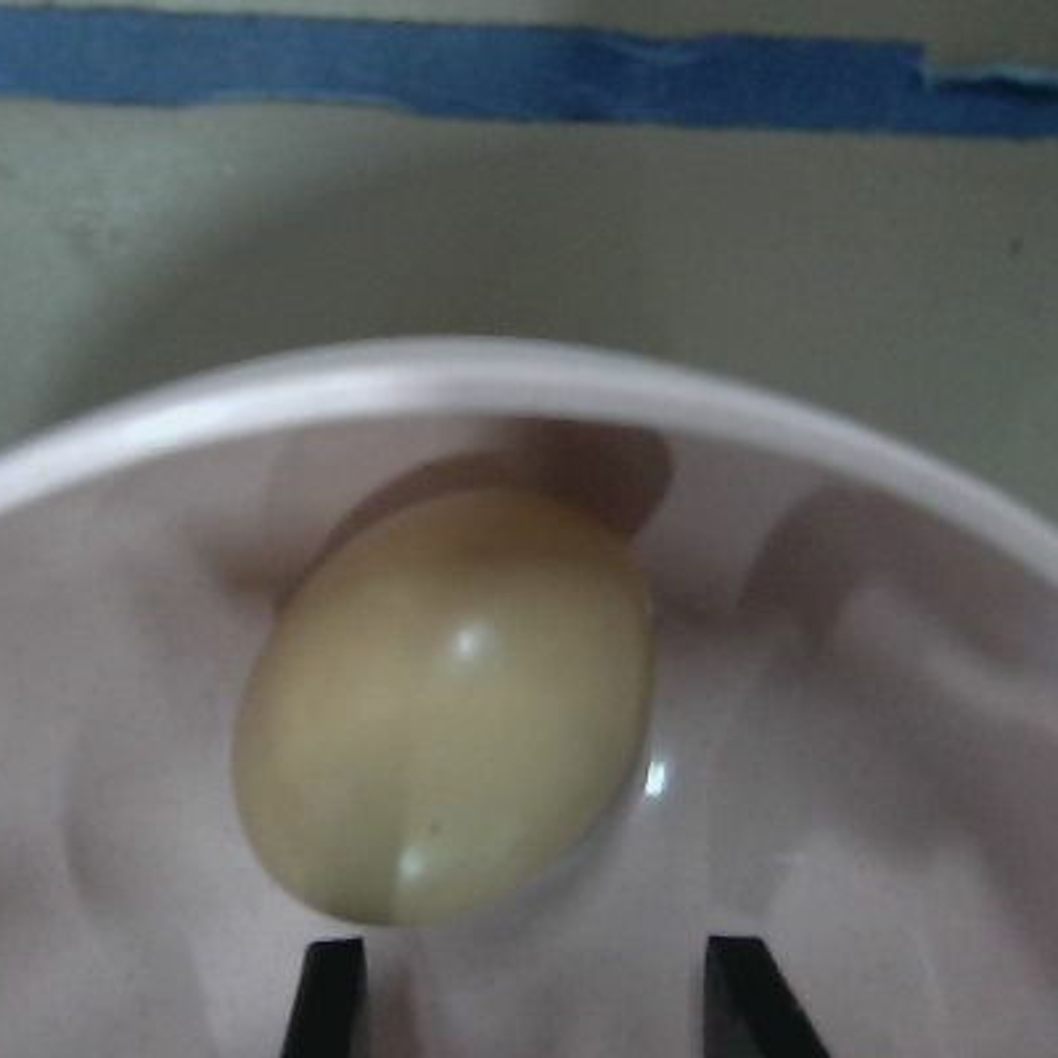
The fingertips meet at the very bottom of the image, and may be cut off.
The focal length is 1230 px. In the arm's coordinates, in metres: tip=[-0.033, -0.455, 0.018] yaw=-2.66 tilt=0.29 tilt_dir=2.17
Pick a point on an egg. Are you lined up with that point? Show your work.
Egg: pixel (445, 715)
Going straight down, the gripper lands at: (520, 925)
Offset right in the image ≈ -0.010 m
Offset up in the image ≈ 0.050 m
Image right, in the arm's axes = (cos(yaw), sin(yaw)) = (cos(-2.66), sin(-2.66)) = (-0.886, -0.463)
Image up, in the arm's axes = (-sin(yaw), cos(yaw)) = (0.463, -0.886)
Move = offset right × image right + offset up × image up = -0.010 × (-0.886, -0.463) + 0.050 × (0.463, -0.886) = (0.032, -0.040) m
Goal = tip + move = (-0.033, -0.455) + (0.032, -0.040) = (-0.001, -0.495) m
Distance to move = √(0.032² + (-0.040)²) = 0.051 m
Lined up (within 0.02 m)? 0.051 ≥ 0.02, so no
